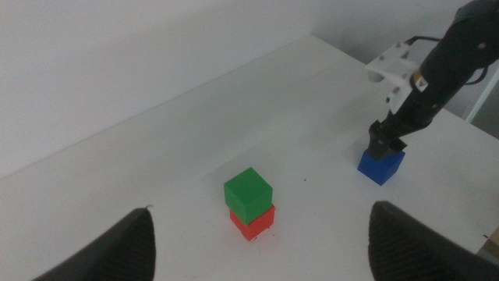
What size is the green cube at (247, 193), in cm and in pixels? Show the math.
Actual span ≈ 6.8 cm
Endpoints: (235, 176), (262, 214)
Span in the image = √((262 - 235)² + (214 - 176)²) = 47 px
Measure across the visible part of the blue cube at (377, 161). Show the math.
Actual span ≈ 6.6 cm
Endpoints: (363, 154), (396, 171)
Span in the image = √((396 - 363)² + (171 - 154)²) = 37 px
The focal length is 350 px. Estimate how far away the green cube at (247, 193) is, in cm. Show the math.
Depth = focal length × actual span / span in the image = 350 × 6.8 / 47 = 50.6 cm
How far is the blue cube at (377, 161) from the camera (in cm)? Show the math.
Depth = focal length × actual span / span in the image = 350 × 6.6 / 37 = 62.4 cm
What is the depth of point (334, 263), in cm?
52.7
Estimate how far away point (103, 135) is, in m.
0.716
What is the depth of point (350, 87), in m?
0.817
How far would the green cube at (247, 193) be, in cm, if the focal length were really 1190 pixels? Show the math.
Depth = focal length × actual span / span in the image = 1190 × 6.8 / 47 = 172.2 cm
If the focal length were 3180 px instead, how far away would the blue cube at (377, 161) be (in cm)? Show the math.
Depth = focal length × actual span / span in the image = 3180 × 6.6 / 37 = 567.2 cm
